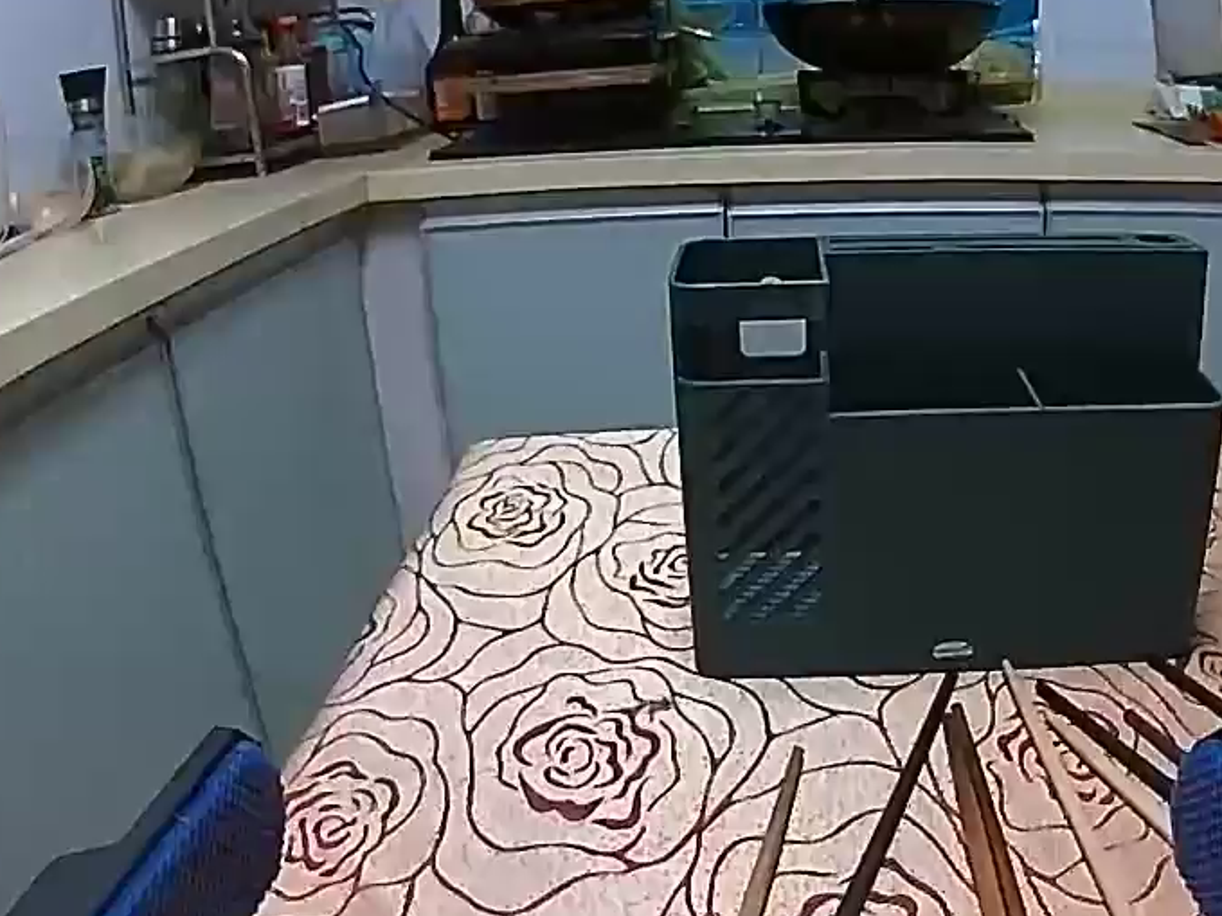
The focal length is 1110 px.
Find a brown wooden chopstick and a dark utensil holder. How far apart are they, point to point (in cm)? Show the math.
Brown wooden chopstick: at (956, 733), depth ≈ 39.4 cm
Dark utensil holder: at (936, 449), depth ≈ 40.3 cm
Offset across the image ≈ 10.5 cm
Depth offset = 40.3 − 39.4 = 0.9 cm
Total distance = √(offset across the image² + depth offset²) = √(10.5² + 0.9²) = 10.5 cm
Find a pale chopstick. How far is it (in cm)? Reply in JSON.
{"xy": [1116, 904], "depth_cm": 30.5}
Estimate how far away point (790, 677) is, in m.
0.447
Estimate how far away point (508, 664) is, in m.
0.462
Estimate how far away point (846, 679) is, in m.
0.441
